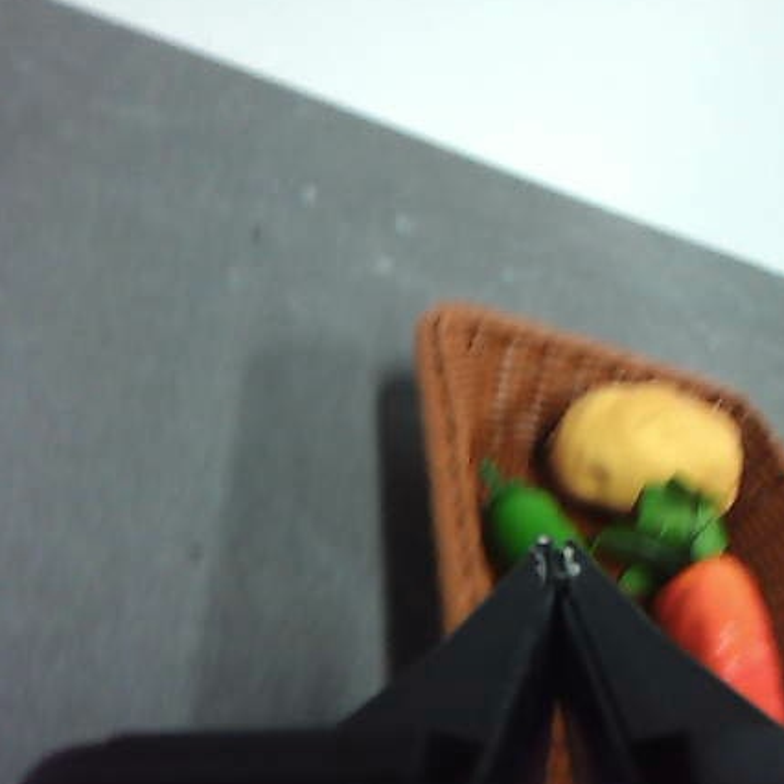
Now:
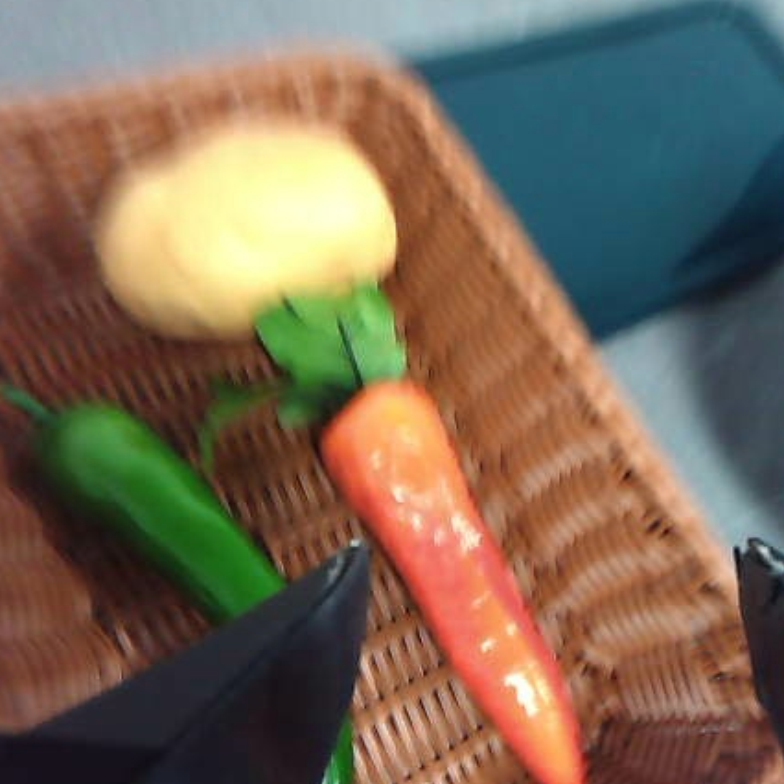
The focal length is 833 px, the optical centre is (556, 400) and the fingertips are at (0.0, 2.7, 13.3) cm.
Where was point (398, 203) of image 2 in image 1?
[742, 477]
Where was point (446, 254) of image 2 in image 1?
[765, 520]
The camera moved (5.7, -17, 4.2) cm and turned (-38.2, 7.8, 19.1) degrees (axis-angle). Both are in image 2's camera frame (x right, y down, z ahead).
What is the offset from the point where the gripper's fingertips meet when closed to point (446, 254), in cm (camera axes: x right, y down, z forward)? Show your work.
Match in image 1: (765, 520)
Lens distortion: small
With the camera's turn undone = (765, 520) rotated by (38.2, -7.8, -19.1) degrees = (597, -137)
Disparity in y = -137 - 254 = -391 px
Pixels from centre = -137 - 400 = -537 px
Depth = (focal length * move down - pixels from centre * move ahead) / disparity = (833 * (-17) - (-537) * 4.2) / (-391) = (-14161 - (-2255.4)) / (-391) = -11905.6 / (-391) = 30.4 cm
Right of the camera = (x - centre x) * depth / focal length = (446 - 556) * 30.4 / 833 = -4.0 cm
Down from the camera = (y - centre y) * depth / focal length = (254 - 400) * 30.4 / 833 = -5.3 cm
Offset = (right, down, depth) - fingertips = (-4.0, -5.3, 30.4) - (0.0, 2.7, 13.3) = (-4.0, -8.0, 17.1) cm
Between the fingers? no
